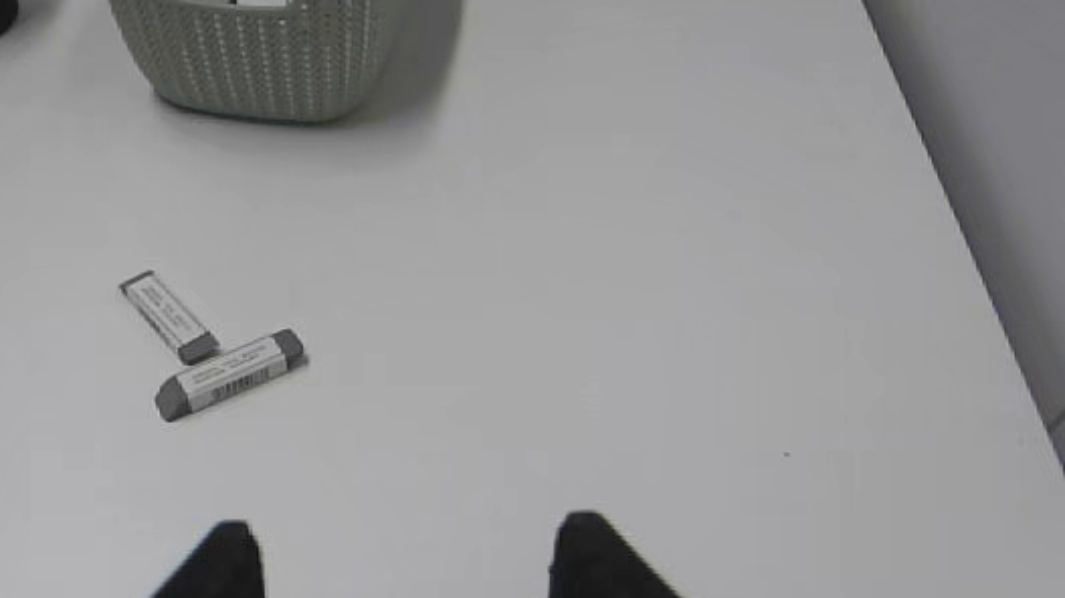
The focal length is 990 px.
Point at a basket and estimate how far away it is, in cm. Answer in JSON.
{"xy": [257, 47], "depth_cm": 48.2}
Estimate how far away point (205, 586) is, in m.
0.098
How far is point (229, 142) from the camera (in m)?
0.520
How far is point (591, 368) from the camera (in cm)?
43.3
